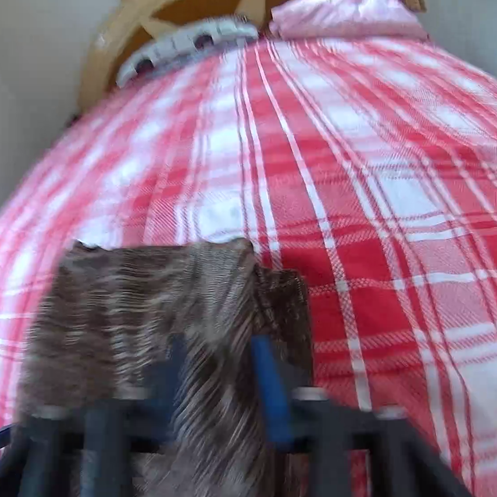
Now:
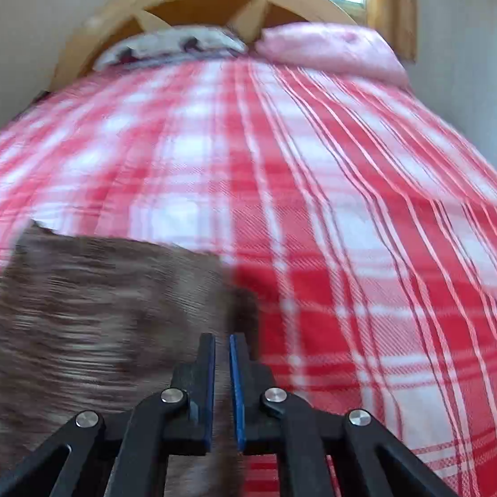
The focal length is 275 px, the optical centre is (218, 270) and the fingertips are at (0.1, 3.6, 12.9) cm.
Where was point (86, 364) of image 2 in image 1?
[129, 371]
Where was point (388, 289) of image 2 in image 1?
[445, 252]
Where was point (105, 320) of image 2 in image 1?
[145, 327]
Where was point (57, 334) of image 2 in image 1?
[102, 346]
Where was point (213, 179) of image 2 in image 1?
[252, 166]
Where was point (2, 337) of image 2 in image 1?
[51, 354]
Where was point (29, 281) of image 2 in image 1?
[74, 299]
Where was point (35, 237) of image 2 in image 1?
[74, 258]
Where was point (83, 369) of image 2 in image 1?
[126, 376]
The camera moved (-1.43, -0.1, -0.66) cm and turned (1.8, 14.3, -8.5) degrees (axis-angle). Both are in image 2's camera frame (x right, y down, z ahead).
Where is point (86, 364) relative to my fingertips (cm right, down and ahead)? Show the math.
In image 1: (129, 371)
Lens distortion: too large to triangulate
Estimated depth ≈ 14.5 cm
Right of the camera ≈ -7.9 cm
Down from the camera ≈ 5.6 cm
Offset = (right, down, depth) - fingertips = (-7.9, 5.6, 14.5) - (0.1, 3.6, 12.9) = (-8.0, 2.0, 1.6) cm
Between the fingers? no
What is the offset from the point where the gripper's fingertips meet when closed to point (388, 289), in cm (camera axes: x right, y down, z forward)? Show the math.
In image 1: (445, 252)
Lens distortion: too large to triangulate
Estimated depth ≈ 19.1 cm
Right of the camera ≈ 13.7 cm
Down from the camera ≈ 1.5 cm
Offset = (right, down, depth) - fingertips = (13.7, 1.5, 19.1) - (0.1, 3.6, 12.9) = (13.6, -2.1, 6.2) cm
Between the fingers? no
